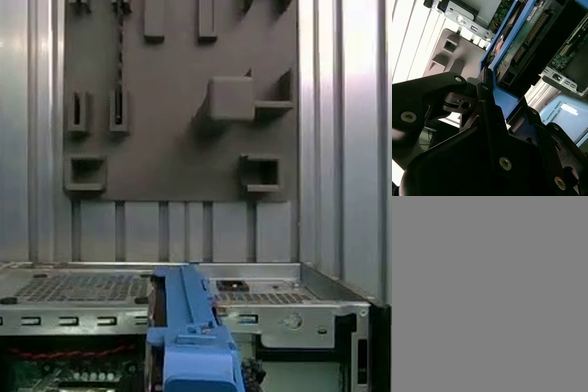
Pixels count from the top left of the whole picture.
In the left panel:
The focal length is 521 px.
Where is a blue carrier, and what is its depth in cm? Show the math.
Location: (190, 362)
Edges: (146, 381), (242, 378)
Size in pixels = √((242 - 146)² + (381 - 378)²) = 96 px
Physical size ≈ 2.6 cm
Depth = focal length · physical size / size in pixels = 521 · 2.6 / 96 = 14.1 cm
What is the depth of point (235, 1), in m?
0.457
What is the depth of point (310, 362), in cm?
31.3
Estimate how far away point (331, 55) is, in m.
0.467
